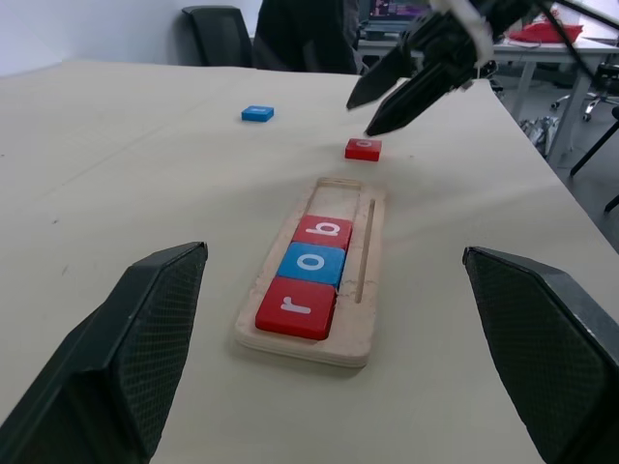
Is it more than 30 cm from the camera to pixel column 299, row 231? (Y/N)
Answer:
N.
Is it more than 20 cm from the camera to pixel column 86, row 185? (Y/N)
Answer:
Y.
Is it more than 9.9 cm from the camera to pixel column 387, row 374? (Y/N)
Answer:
Y.
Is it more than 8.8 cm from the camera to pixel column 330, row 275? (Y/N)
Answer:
Y.
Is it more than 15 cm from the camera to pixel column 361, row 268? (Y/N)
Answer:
Y.
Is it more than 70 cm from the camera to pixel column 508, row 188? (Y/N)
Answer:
N.
